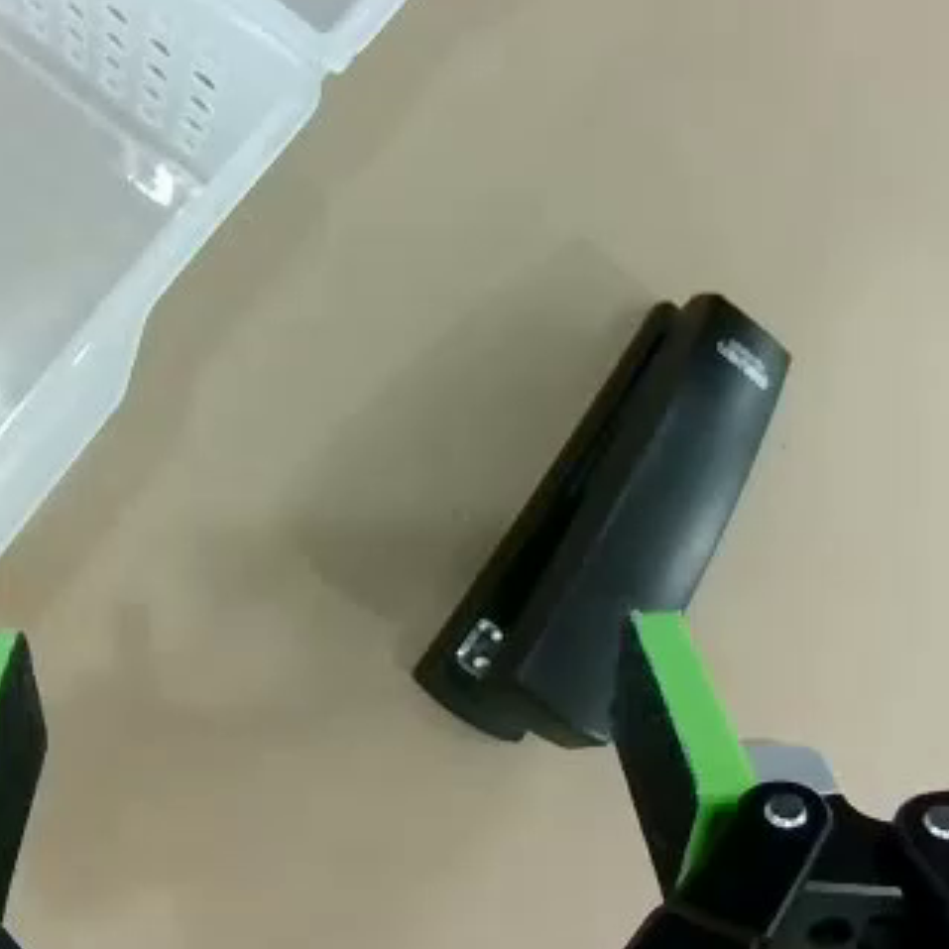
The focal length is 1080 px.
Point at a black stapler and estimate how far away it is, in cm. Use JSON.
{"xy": [623, 513], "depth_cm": 22.7}
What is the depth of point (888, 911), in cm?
8.1
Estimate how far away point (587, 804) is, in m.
0.259
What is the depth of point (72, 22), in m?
0.240
